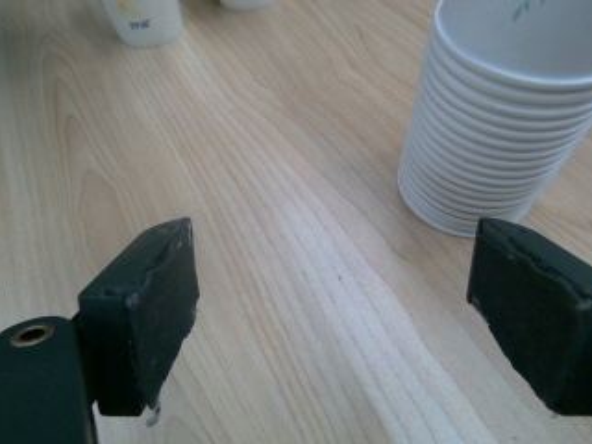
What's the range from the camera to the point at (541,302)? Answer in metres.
Its depth is about 0.073m.
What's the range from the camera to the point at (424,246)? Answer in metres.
Its depth is about 0.205m.
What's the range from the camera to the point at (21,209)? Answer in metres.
Its depth is about 0.235m.
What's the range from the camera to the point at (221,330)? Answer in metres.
Its depth is about 0.187m.
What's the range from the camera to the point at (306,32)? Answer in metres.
Its depth is about 0.318m.
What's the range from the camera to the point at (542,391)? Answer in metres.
Its depth is about 0.074m.
